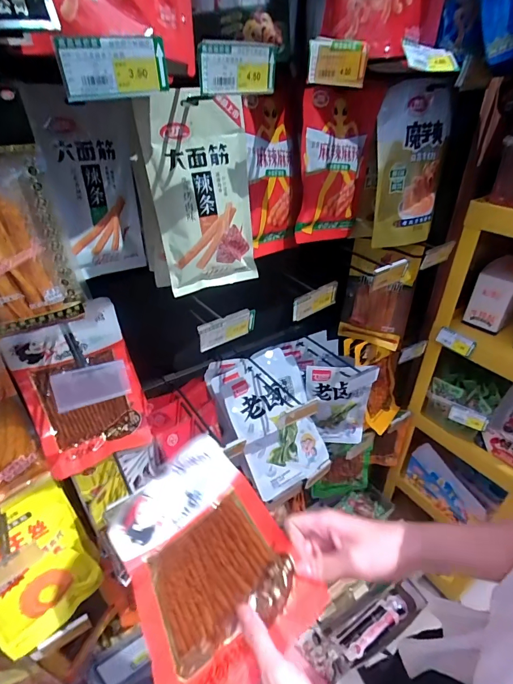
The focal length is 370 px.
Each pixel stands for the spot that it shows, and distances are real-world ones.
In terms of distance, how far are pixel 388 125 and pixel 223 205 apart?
1.190ft

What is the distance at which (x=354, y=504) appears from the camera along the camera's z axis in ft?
4.255

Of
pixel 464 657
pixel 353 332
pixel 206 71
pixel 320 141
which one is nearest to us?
pixel 206 71

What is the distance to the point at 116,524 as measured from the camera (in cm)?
47.8

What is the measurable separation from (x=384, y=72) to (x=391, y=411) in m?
0.805

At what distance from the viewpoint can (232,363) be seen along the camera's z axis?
891mm

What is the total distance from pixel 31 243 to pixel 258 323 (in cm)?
55.1

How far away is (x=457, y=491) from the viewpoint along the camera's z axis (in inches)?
45.67

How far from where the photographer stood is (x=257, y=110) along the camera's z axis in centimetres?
55.8

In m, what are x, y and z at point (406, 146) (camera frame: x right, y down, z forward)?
(0.274, -0.357, 0.672)

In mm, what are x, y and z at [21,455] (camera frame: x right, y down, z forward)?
(-386, 186, 603)

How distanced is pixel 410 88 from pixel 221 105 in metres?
0.350

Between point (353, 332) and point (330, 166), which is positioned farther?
point (353, 332)

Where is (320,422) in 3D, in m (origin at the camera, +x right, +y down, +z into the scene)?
(0.172, 0.214, 0.984)

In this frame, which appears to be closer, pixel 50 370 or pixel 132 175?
pixel 132 175

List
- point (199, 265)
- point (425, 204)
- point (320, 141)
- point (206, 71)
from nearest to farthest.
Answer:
point (206, 71) → point (199, 265) → point (320, 141) → point (425, 204)

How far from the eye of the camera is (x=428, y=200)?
74.0 cm

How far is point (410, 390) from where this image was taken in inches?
42.17

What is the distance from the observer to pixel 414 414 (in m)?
1.087

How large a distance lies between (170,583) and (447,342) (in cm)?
79.7

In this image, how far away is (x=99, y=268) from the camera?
0.565m

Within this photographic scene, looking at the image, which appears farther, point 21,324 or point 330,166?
point 330,166

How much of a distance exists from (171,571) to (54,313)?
1.067 feet
